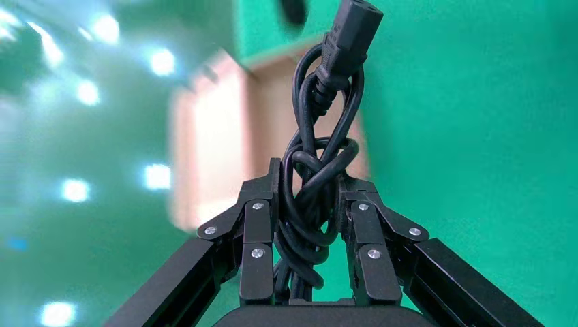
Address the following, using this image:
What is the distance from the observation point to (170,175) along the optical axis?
1.890 feet

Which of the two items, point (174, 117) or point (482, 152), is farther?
point (174, 117)

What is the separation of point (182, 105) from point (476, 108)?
50.7 centimetres

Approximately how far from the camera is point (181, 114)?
58.8 cm

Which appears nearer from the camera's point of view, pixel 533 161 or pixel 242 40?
pixel 533 161

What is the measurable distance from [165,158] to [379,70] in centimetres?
42.7

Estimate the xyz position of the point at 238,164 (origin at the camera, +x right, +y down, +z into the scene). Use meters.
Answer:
(-0.089, -0.004, 0.512)

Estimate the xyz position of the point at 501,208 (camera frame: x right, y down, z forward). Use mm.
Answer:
(267, 52, 371)

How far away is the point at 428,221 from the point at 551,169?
155 mm

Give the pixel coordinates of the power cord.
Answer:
(321, 149)

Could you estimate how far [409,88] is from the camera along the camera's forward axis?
434 mm

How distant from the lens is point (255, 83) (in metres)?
0.531

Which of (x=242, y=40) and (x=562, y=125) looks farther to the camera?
(x=242, y=40)

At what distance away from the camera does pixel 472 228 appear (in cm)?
37.9

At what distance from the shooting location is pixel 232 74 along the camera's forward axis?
54.7 centimetres

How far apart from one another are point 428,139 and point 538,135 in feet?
0.414

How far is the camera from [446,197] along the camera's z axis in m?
0.395

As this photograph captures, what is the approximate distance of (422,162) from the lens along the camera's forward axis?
1.353ft
